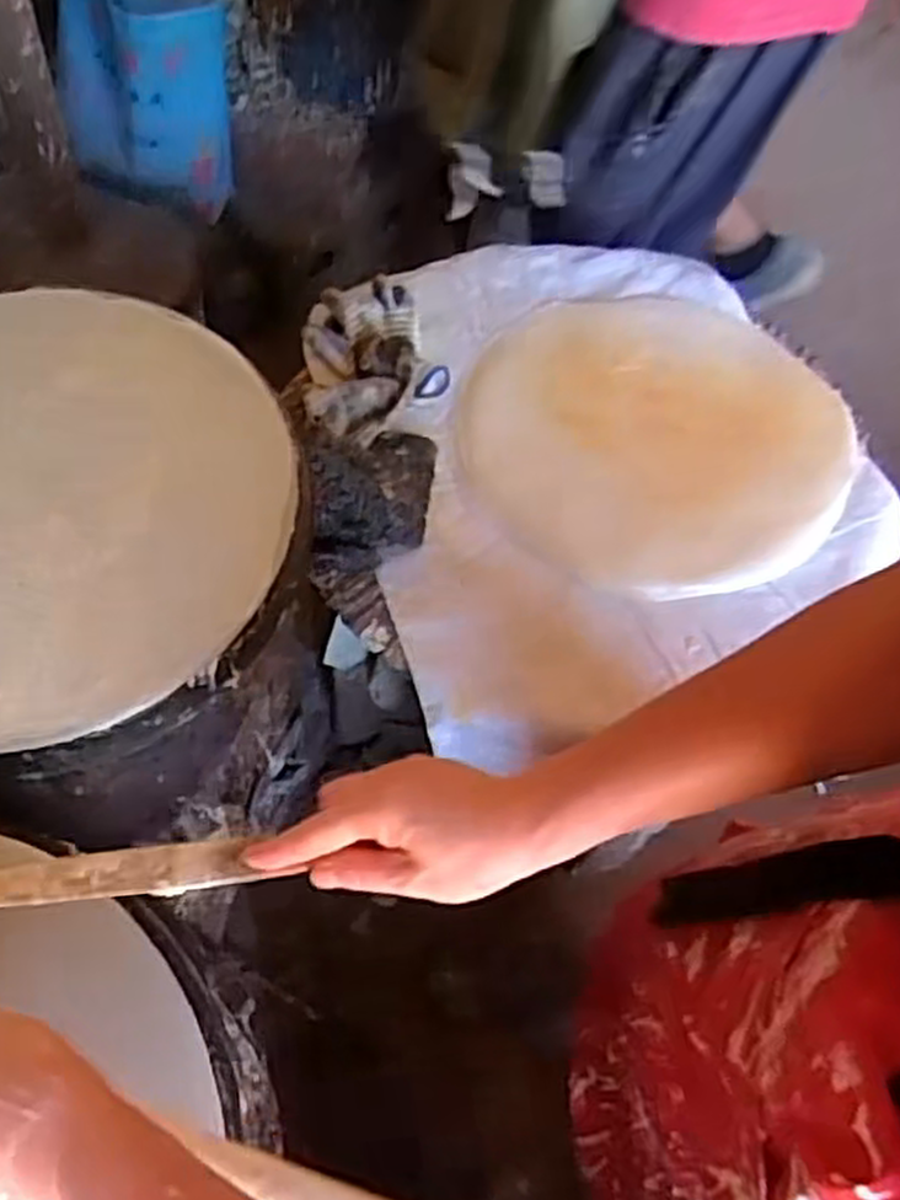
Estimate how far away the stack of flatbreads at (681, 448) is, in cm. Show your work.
Edges: (456, 448), (858, 448)
Actual size ≈ 40.2 cm
Size in pixels = 858 − 456 = 402 px
Focal length ≈ 980 px
Depth = focal length × actual size ÷ size in pixels = 980 × 40.2 ÷ 402 = 98.0 cm
